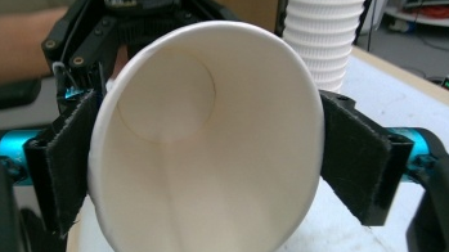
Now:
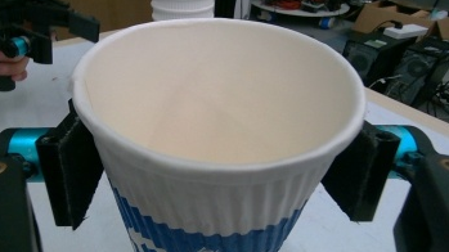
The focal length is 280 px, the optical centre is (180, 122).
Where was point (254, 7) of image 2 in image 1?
[386, 15]
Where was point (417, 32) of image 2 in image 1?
out of view
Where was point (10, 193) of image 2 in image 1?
on the gripper
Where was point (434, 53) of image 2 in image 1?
out of view
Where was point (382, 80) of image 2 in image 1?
out of view
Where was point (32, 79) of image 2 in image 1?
hidden
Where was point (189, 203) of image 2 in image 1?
out of view
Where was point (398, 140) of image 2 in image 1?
on the gripper
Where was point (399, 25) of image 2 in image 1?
out of view
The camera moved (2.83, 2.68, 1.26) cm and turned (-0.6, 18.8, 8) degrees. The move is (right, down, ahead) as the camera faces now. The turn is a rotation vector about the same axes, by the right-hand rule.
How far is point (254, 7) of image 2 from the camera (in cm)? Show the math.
Match in image 1: (386, 15)
Lens distortion: small
Without the rotation = (386, 15) rotated by (0.6, -18.8, -8) degrees = (256, 10)
Disparity in y = 10 - 7 = 3 px, too small to triangulate
Estimated depth ≈ 280.2 cm
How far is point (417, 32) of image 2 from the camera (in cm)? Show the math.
Match in image 1: out of view, so can't triangulate
Estimated depth ≈ 141.8 cm
